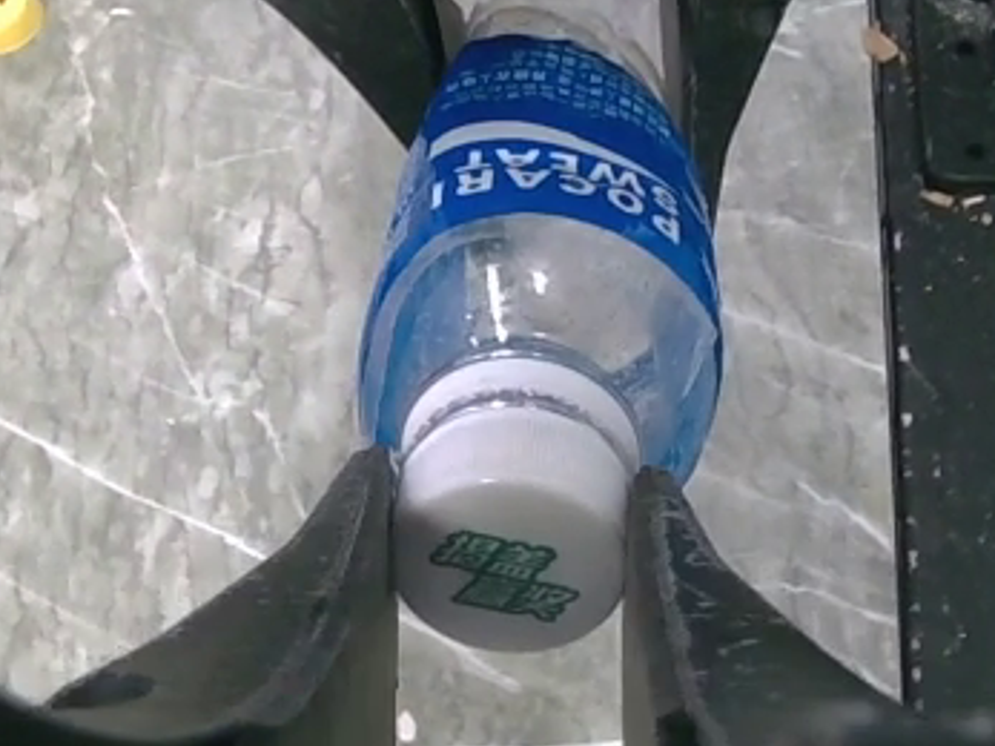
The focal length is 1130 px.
**Question:** To slide the white cap seen at column 503, row 546 horizontally in the image until it touches the loose yellow cap seen at column 1, row 15, which way does the white cap seen at column 503, row 546 move, left or right?
**Answer:** left

**Question:** In the unaltered camera image, is the loose yellow cap seen at column 1, row 15 to the left or right of the gripper?
**Answer:** left

**Question:** If paint floods the photo upward from the bottom, does the loose yellow cap seen at column 1, row 15 stay clear of it longer than the white cap seen at column 503, row 546?
**Answer:** yes

**Question:** Starting at the camera, which would the arm touch after the longer straight move, the loose yellow cap seen at column 1, row 15 or the white cap seen at column 503, row 546?
**Answer:** the loose yellow cap

